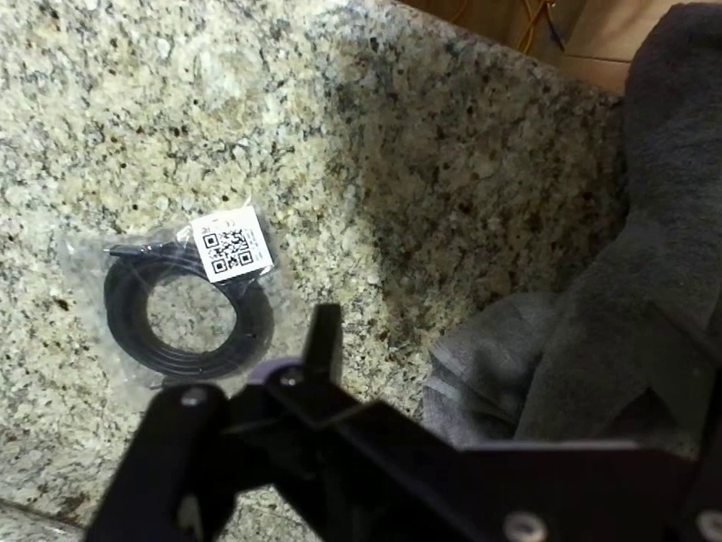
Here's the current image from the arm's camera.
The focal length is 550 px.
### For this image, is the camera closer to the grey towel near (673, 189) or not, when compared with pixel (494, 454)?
No

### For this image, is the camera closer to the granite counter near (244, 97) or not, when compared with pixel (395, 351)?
Yes

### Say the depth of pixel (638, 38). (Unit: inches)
15.1in, roughly.

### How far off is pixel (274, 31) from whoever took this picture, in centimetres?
About 39.1cm from the camera.

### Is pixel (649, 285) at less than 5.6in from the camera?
No

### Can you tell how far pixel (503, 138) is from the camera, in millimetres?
It's 399mm away.

